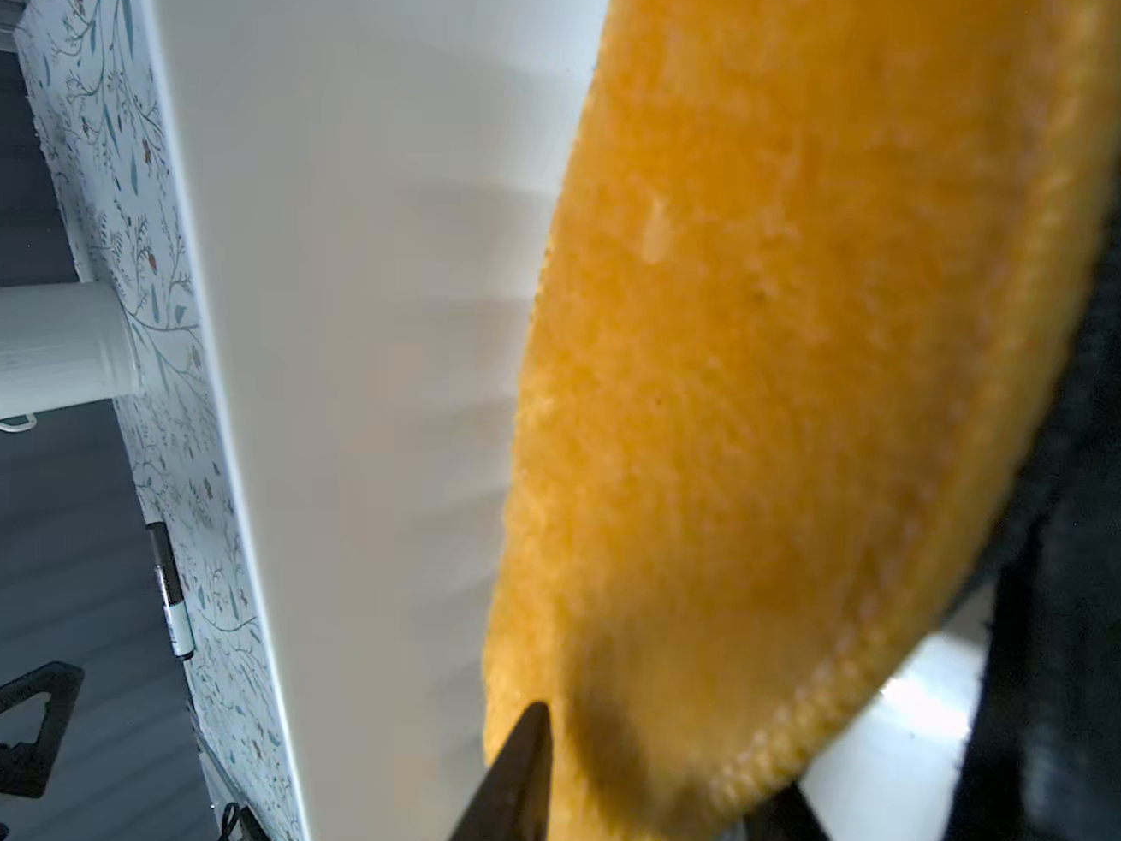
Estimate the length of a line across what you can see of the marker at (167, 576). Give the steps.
True size ≈ 14.2 cm
Edges: (155, 522), (186, 659)
Size in pixels = √((186 - 155)² + (659 - 522)²) = 140 px
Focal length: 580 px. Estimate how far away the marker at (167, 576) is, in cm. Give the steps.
Depth = focal length · true size / size in pixels = 580 · 14.2 / 140 = 58.8 cm
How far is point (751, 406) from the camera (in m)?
0.070
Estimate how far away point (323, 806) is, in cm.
12.9
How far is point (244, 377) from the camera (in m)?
0.098
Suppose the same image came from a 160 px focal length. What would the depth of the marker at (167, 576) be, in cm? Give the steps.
Depth = focal length · true size / size in pixels = 160 · 14.2 / 140 = 16.2 cm
